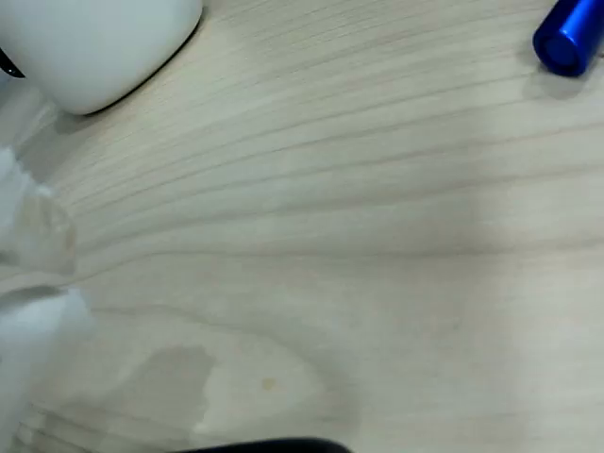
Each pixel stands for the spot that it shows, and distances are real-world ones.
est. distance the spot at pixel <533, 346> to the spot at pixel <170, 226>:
84mm
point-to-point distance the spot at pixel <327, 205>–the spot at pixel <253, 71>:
69mm
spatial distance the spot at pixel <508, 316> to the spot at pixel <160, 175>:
100mm
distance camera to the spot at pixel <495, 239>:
77mm
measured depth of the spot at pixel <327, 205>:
99mm
